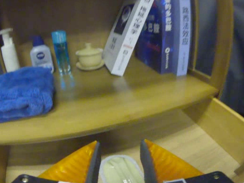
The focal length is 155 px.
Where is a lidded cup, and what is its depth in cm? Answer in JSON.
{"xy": [89, 57], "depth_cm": 41.4}
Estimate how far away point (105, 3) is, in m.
0.456
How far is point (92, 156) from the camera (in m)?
0.105
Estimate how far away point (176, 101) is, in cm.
27.7
